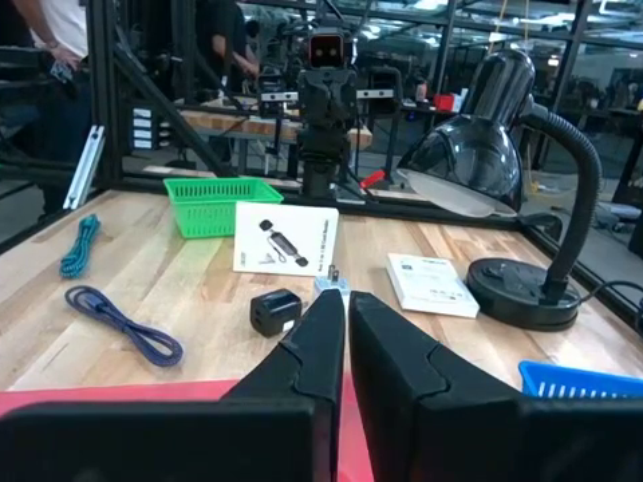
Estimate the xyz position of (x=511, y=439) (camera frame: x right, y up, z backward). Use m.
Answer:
(0.017, -0.018, -0.040)

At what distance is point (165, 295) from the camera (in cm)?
45.2

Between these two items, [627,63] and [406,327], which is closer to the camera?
[406,327]

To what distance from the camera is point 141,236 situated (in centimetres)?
57.9

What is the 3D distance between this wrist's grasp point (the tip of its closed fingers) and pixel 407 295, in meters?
0.38

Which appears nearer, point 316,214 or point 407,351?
point 407,351

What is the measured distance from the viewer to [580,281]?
58.4cm

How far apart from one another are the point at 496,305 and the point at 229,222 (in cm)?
35.2

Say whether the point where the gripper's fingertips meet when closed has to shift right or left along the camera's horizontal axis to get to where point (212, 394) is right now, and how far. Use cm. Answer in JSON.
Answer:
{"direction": "left", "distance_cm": 9.1}

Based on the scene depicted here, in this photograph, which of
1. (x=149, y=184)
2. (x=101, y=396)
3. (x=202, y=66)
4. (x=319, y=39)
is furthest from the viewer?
(x=202, y=66)

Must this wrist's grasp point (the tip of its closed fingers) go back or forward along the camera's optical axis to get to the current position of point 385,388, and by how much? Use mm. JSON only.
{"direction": "back", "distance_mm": 34}

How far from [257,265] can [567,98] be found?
496.5 centimetres

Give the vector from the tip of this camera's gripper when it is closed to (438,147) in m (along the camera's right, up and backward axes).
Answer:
(0.107, 0.109, -0.322)

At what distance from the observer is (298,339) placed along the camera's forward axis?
0.253ft

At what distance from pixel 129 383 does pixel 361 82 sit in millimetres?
440

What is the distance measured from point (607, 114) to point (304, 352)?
482.8cm

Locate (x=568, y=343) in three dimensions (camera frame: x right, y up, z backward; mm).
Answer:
(255, -106, -455)

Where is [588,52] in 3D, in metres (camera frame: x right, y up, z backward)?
(2.647, 1.867, -4.338)

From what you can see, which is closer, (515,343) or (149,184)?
(515,343)

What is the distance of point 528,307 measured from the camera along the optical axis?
46.9cm

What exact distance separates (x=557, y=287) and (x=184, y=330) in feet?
1.33

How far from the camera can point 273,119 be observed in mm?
1663

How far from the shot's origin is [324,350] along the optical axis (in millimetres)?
73

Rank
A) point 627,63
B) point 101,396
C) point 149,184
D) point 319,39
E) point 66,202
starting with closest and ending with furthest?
point 101,396
point 319,39
point 66,202
point 149,184
point 627,63

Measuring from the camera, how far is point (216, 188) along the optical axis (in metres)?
0.68

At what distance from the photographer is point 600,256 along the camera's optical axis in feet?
10.18

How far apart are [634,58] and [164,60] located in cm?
422.8
